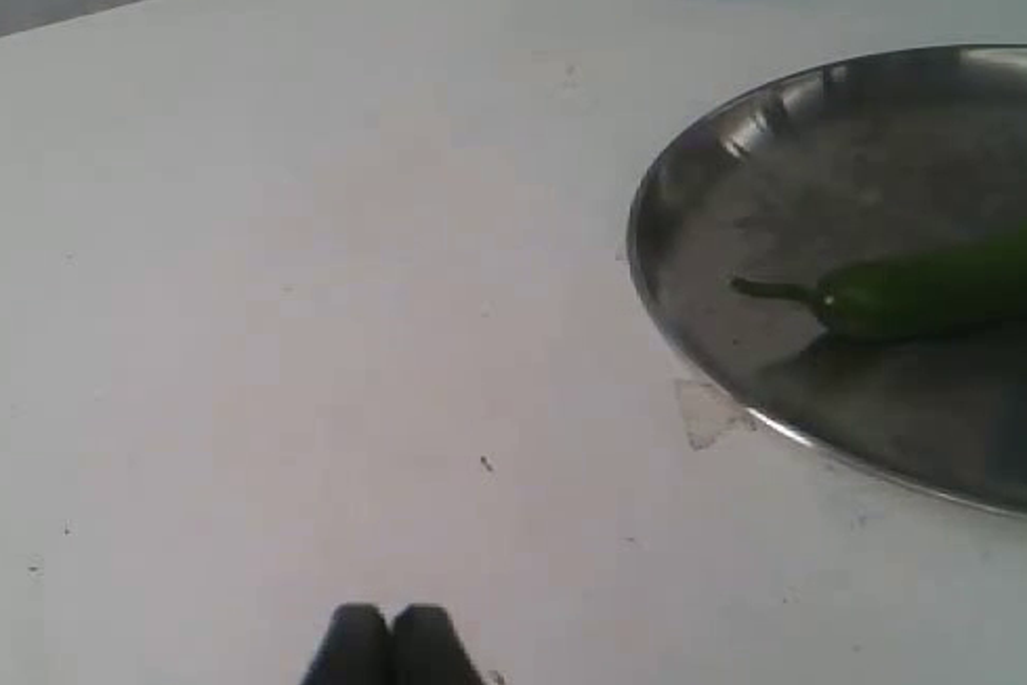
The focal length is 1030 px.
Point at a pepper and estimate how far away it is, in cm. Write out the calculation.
Pixel: (946, 282)
Endpoints: (891, 257), (907, 341)
Size in the image = sqrt((907 - 891)^2 + (341 - 257)^2) = 86 px
True size ≈ 2.6 cm
Depth = focal length * true size / size in the image = 1030 * 2.6 / 86 = 31.1 cm
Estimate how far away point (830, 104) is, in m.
0.416
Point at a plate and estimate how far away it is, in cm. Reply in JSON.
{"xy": [885, 410], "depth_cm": 29.9}
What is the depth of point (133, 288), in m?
0.412
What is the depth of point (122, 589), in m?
0.290
